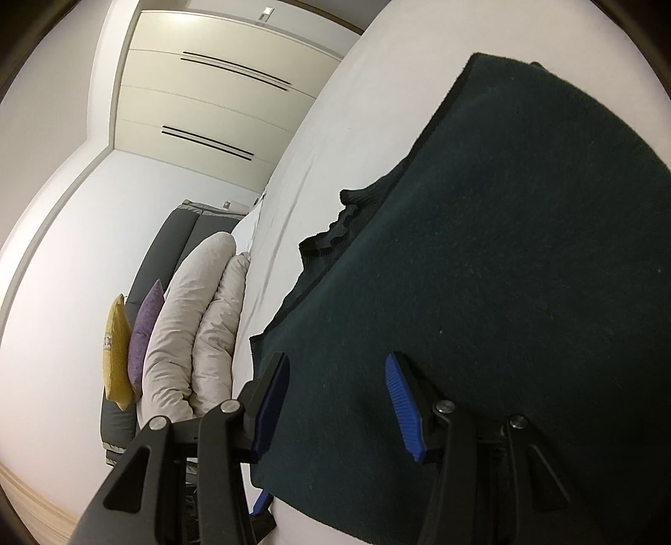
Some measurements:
lens-to-point at (254, 82) distance ... 1457 mm
lens-to-point at (157, 307) distance ... 774 mm
lens-to-point at (365, 127) distance ... 305 mm
lens-to-point at (371, 455) distance ... 124 mm
lens-to-point at (331, 256) distance ... 257 mm
lens-to-point at (214, 179) distance ... 2198 mm
the point at (371, 455) distance from the point at (214, 179) ... 2712 mm
